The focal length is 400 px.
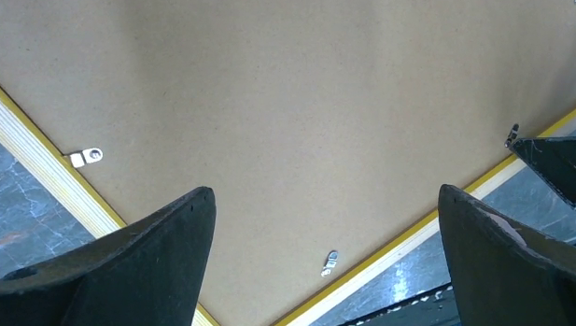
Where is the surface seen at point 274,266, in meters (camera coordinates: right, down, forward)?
(-0.009, 0.082, 0.329)

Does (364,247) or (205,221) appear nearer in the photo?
(205,221)

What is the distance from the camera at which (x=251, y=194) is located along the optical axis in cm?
29.8

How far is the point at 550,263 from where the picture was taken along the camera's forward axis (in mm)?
73

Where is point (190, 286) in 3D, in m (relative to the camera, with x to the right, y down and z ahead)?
(-0.029, 0.037, 0.127)

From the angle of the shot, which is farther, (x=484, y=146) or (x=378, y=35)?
(x=484, y=146)

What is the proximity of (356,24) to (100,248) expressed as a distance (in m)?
0.229

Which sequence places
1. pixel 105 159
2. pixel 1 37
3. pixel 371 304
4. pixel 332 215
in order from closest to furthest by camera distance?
pixel 1 37 < pixel 105 159 < pixel 332 215 < pixel 371 304

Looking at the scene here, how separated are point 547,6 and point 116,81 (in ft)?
1.116

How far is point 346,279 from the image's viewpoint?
0.357 m

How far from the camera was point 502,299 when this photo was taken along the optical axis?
9.0 centimetres

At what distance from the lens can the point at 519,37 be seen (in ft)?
1.049

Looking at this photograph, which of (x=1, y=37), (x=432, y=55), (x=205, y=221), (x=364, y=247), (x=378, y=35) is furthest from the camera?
(x=364, y=247)

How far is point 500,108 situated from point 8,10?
0.358 meters

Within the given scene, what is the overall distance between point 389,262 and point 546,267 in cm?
30.4

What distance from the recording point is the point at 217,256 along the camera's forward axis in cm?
30.8

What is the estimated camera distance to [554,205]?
16.64 inches

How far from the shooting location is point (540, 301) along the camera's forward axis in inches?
2.88

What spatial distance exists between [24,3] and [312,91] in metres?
0.168

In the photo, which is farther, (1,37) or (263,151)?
(263,151)

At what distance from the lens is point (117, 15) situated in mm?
229

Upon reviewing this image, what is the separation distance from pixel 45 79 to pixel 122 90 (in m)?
0.038

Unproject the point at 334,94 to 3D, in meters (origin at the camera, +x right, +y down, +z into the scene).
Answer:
(0.034, -0.049, 0.288)
